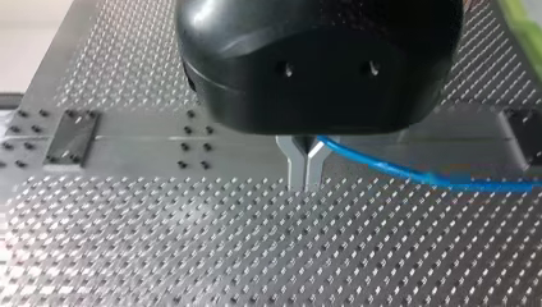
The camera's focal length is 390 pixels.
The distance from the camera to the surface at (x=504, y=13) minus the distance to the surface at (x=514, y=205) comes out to 8.8 inches.
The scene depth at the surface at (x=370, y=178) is 19.5 inches.
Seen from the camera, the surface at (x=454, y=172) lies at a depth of 19.7 inches.
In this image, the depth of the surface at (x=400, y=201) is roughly 18.8 inches.
